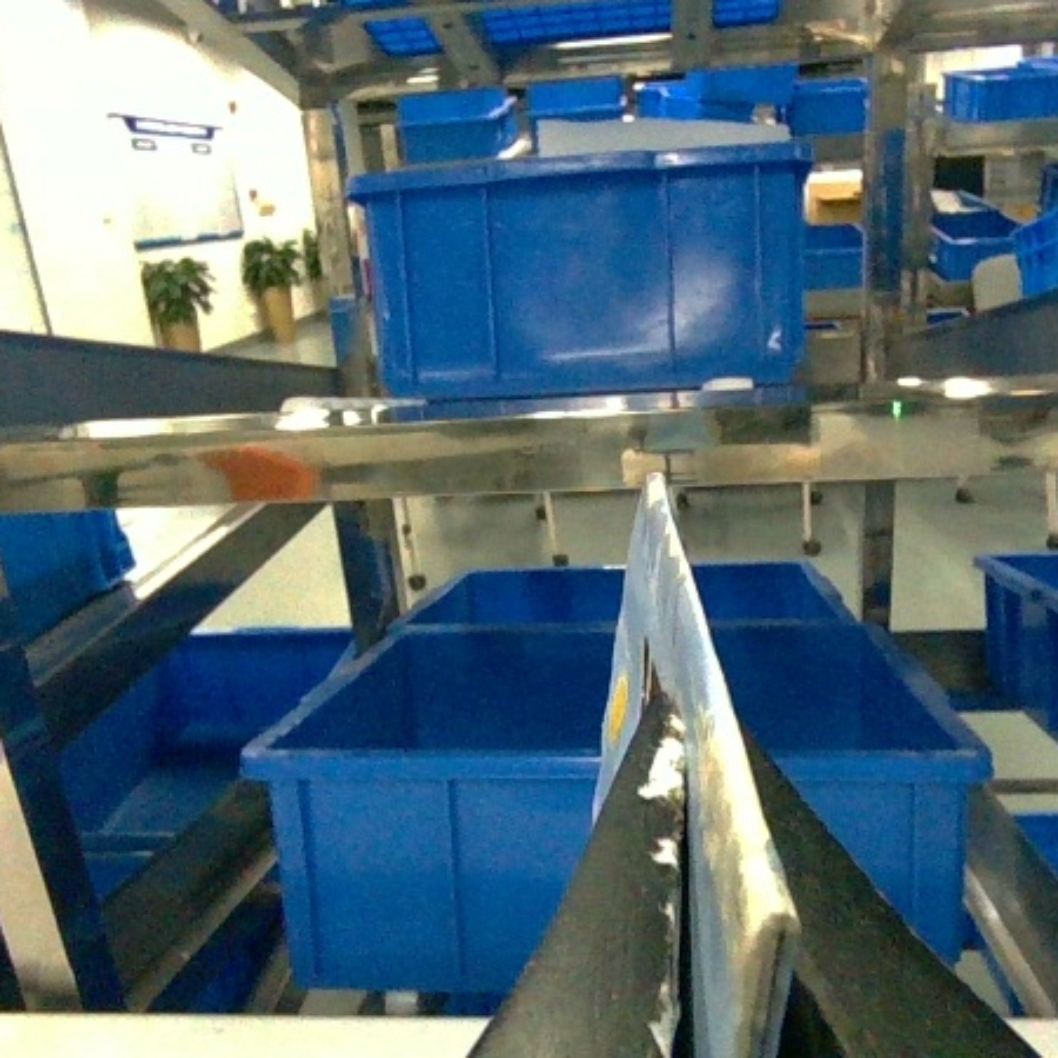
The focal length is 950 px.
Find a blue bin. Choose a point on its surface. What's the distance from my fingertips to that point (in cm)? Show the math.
Where the fingertips would meet: pixel (679, 730), depth: about 10.0 cm
Blue bin: pixel (607, 271), depth: about 71.4 cm
Ahead = object depth - fingertip depth = 71.4 - 10.0 = 61.4 cm
Right of the fingertips: about -0.1 cm
Down from the fingertips: about -20.7 cm
Straight-line distance = sqrt(ahead^2 + right^2 + down^2) = sqrt(61.4^2 + (-0.1)^2 + (-20.7)^2) = 64.8 cm
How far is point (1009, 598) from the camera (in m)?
1.134
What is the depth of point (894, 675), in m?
0.753
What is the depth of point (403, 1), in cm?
85.4
